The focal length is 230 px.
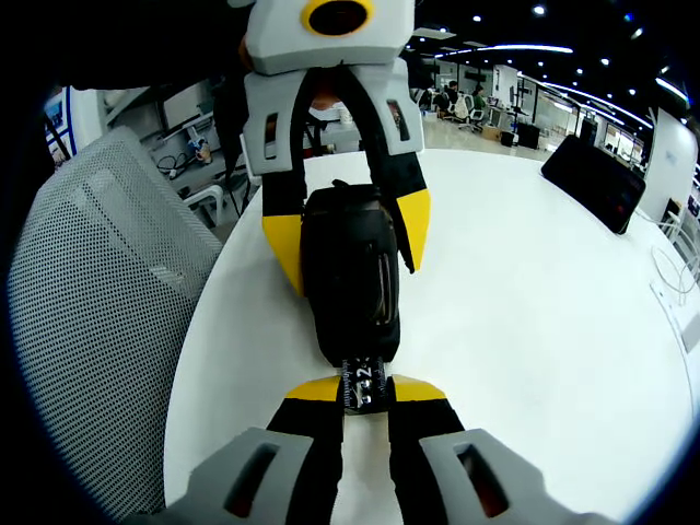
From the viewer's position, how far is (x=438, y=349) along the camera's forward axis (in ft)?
0.44

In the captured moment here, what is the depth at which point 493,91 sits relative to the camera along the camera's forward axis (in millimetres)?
3028

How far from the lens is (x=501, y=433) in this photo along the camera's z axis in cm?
8.8

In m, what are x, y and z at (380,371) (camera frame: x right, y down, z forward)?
(0.011, 0.054, 0.115)

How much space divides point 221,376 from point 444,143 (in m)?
3.47

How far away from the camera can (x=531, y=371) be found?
111 millimetres

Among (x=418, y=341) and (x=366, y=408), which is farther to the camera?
(x=418, y=341)

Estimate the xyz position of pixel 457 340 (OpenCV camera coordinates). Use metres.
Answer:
(0.065, 0.047, 0.137)

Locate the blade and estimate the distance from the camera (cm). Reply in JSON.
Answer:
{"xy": [363, 386], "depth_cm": 11.0}

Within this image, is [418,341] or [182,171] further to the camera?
[182,171]

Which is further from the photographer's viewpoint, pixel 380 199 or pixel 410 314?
pixel 410 314

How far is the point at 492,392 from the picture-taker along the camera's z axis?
0.354 feet

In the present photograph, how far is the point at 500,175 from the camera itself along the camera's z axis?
332 mm

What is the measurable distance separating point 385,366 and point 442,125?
190.99 inches

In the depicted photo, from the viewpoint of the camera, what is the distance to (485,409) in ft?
0.33

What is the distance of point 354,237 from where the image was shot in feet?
0.31

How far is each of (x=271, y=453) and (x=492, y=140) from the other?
4.62m

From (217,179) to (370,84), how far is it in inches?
47.37
